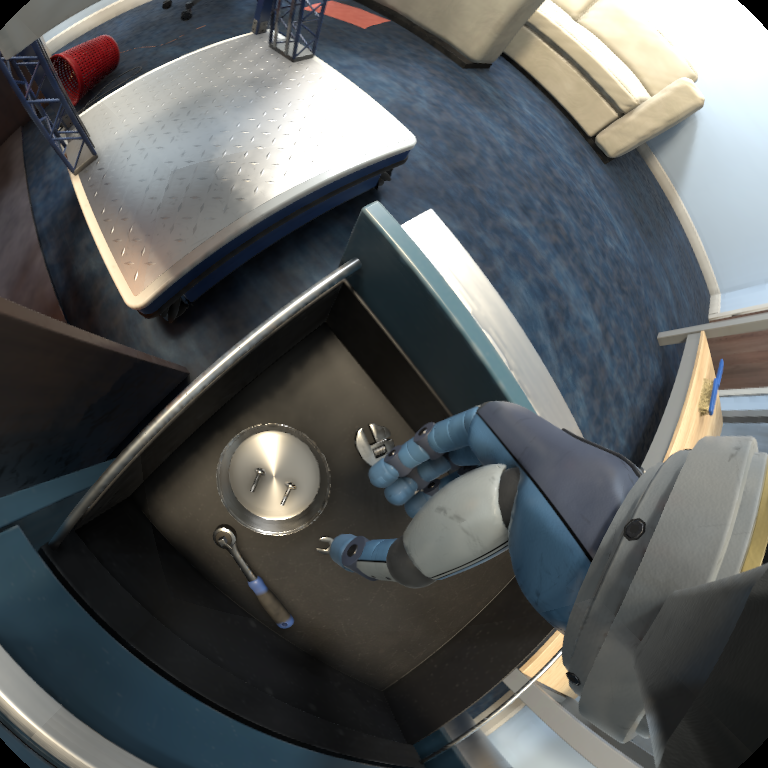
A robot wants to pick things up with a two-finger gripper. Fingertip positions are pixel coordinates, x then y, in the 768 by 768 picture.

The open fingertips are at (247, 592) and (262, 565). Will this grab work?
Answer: No

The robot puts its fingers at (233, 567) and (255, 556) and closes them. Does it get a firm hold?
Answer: Yes

